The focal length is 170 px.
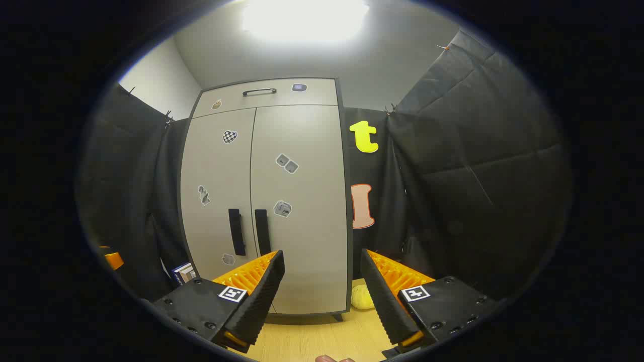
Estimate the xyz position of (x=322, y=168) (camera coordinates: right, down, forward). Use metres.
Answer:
(-0.001, -0.051, 0.429)

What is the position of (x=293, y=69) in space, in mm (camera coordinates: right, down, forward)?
(-255, -1113, 1022)

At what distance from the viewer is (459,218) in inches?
15.18

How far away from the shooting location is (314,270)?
0.41 metres

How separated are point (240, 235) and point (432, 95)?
2.973ft

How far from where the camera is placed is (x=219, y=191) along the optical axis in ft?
1.31

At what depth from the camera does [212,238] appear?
38.8cm

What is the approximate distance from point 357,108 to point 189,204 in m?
1.23

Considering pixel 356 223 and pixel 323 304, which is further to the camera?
pixel 356 223

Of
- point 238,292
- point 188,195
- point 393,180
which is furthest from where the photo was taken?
point 393,180

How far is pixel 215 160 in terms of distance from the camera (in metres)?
0.41

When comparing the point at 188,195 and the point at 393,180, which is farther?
the point at 393,180

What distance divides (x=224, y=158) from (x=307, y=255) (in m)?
0.40

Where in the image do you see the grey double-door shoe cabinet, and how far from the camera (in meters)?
[296, 201], 0.416 meters

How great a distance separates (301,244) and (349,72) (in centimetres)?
140.0

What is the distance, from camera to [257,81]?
0.44 metres

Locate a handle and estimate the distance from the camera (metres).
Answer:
(260, 90), 0.437 metres

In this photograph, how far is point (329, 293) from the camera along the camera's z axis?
0.40 metres

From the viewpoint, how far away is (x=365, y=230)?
3.431 feet
